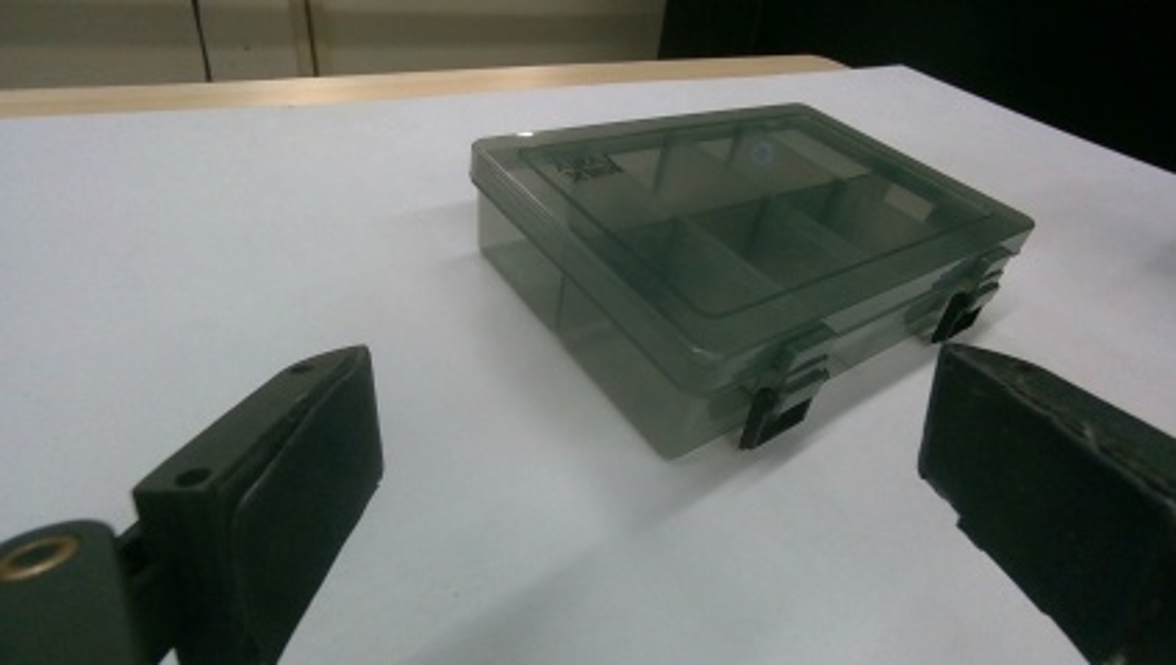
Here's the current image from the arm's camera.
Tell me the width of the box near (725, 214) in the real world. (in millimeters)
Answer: roughly 203 mm
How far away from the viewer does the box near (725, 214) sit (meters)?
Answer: roughly 0.23 m
